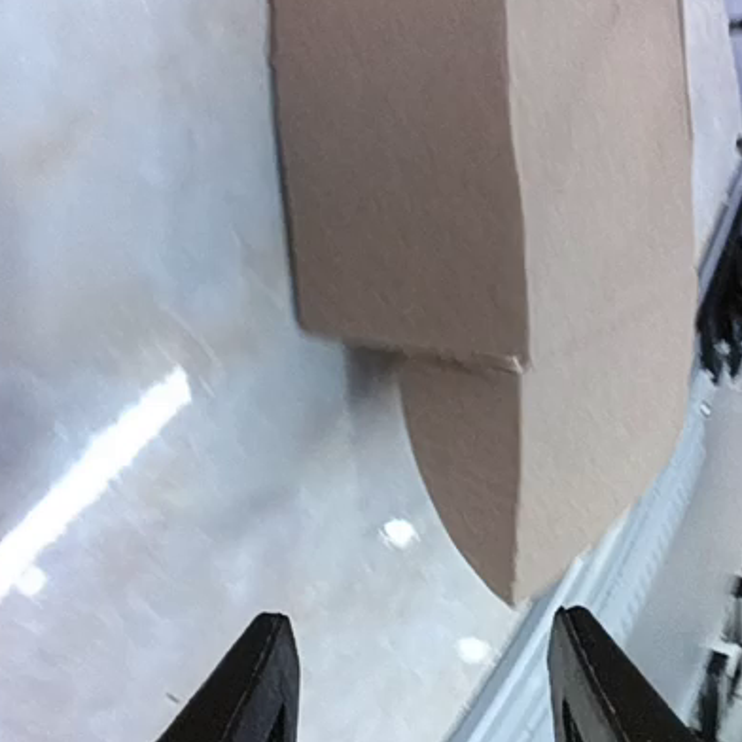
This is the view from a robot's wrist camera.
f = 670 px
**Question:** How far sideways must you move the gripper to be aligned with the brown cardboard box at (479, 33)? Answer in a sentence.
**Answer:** Centering the tool tip on the brown cardboard box calls for a sideways translation of 11 millimeters to the right.

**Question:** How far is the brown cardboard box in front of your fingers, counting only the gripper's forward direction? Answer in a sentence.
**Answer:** Along the tool axis, the brown cardboard box sits beyond the tool tip by 60 millimeters.

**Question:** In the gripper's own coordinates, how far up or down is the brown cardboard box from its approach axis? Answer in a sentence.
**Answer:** In the eye-in-hand camera, the up/down gap between the gripper's aim and the brown cardboard box is 82 millimeters up.

